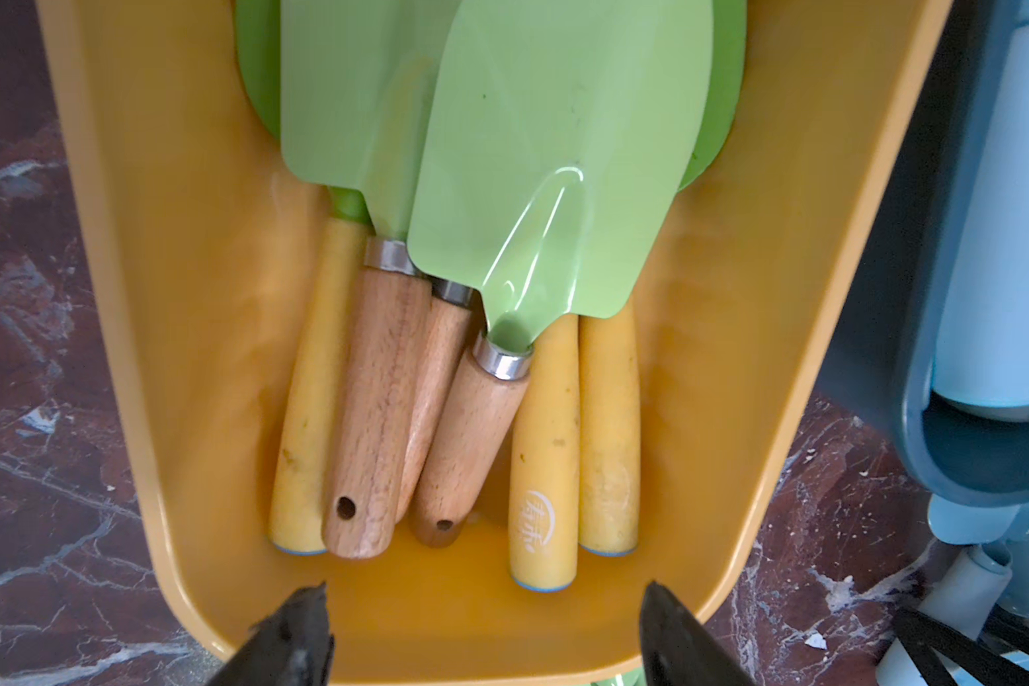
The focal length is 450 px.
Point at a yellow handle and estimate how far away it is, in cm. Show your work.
Pixel: (543, 452)
Edge pixels: (511, 451), (579, 454)
Apparent span = √((579 - 511)² + (454 - 451)²) = 68 px
Actual span ≈ 2.2 cm
Depth = focal length · actual span / apparent span = 450 · 2.2 / 68 = 14.6 cm
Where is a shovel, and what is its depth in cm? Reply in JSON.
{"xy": [578, 52], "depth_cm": 10.7}
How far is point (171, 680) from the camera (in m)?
0.21
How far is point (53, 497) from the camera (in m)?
0.17
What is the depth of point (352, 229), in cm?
13.1
